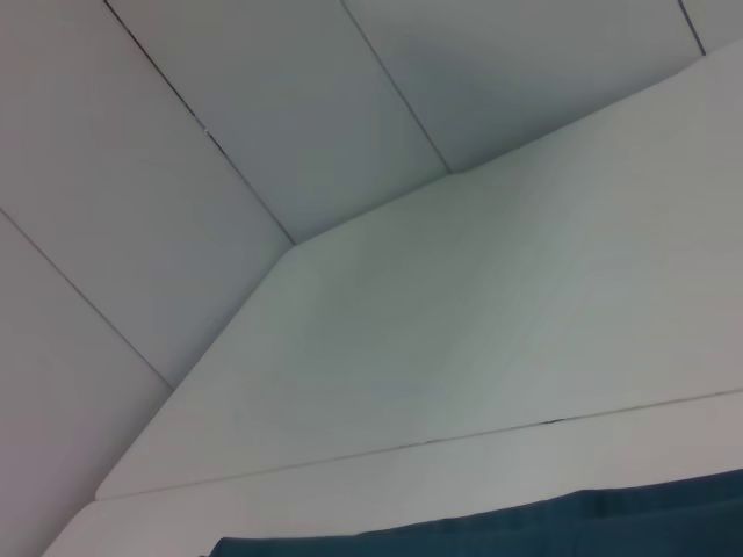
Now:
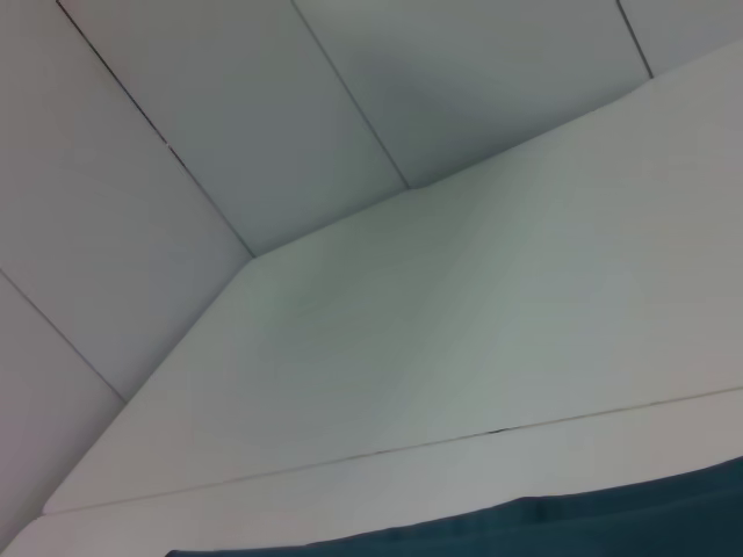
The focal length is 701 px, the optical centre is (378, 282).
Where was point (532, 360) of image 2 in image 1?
[586, 349]
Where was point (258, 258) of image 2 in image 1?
[298, 245]
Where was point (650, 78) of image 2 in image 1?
[702, 55]
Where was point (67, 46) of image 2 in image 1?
[109, 37]
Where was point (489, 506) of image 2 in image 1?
[546, 498]
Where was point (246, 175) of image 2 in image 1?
[286, 163]
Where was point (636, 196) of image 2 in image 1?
[692, 178]
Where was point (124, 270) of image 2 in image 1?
[168, 259]
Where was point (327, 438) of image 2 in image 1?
[376, 426]
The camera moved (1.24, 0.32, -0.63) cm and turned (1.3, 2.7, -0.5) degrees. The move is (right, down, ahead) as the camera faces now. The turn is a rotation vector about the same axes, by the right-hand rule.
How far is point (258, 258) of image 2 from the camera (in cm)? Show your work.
Match in image 1: (298, 245)
Lens distortion: small
Without the rotation = (298, 245) rotated by (-1.3, -2.7, 0.5) degrees = (265, 260)
Shift in x = 265 - 258 = 7 px, too small to triangulate
Estimated depth ~ 129.7 cm
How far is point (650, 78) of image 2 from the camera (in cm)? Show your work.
Match in image 1: (702, 55)
Lens distortion: small
Without the rotation = (702, 55) rotated by (-1.3, -2.7, 0.5) degrees = (662, 79)
Shift in x = 662 - 650 = 12 px
Pixels from centre = 662 - 378 = 284 px
Depth = (focal length * move right - pixels from centre * move ahead) / shift = (701 * 1.24 - 284 * (-0.63)) / 12 = (869.24 - (-178.92)) / 12 = 1048.16 / 12 = 87.3 cm
